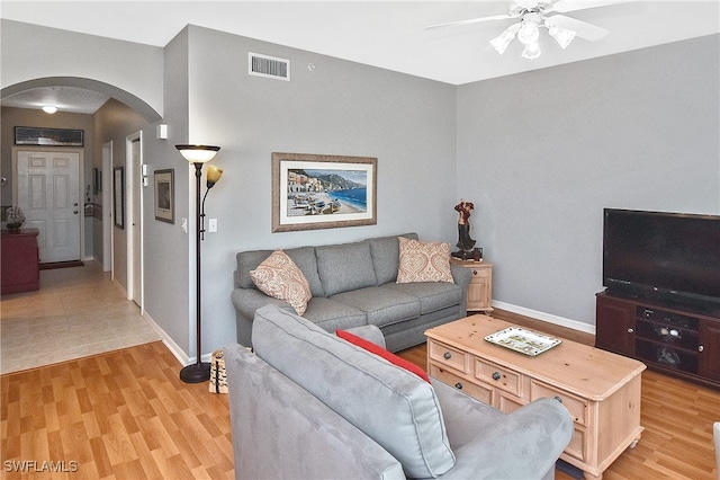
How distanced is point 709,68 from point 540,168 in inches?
64.0

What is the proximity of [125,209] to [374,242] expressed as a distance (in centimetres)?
341

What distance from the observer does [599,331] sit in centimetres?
399

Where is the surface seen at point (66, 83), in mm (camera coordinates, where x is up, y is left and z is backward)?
(1316, 2474, -3830)

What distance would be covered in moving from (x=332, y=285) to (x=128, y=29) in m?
2.64

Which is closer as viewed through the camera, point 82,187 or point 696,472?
point 696,472

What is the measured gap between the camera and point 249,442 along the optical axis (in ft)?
6.40

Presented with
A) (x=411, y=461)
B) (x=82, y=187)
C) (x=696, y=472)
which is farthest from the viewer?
(x=82, y=187)

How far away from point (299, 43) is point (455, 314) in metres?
2.87

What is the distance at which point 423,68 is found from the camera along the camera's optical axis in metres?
4.82

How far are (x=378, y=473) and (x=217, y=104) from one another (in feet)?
10.6

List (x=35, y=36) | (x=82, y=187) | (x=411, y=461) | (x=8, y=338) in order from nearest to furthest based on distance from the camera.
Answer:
1. (x=411, y=461)
2. (x=35, y=36)
3. (x=8, y=338)
4. (x=82, y=187)

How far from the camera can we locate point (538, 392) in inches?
98.4

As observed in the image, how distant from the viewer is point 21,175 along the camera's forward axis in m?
7.48

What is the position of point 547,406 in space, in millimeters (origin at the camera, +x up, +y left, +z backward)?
(-643, -726, -1759)

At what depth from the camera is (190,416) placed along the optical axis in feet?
9.61

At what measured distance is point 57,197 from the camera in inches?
310

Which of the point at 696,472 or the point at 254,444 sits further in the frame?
the point at 696,472

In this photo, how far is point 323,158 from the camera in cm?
438

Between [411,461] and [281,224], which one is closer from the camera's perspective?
[411,461]

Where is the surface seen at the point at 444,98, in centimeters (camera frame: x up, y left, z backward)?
(172, -104, -554)

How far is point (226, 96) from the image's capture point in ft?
12.2

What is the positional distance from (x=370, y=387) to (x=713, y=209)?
12.2ft
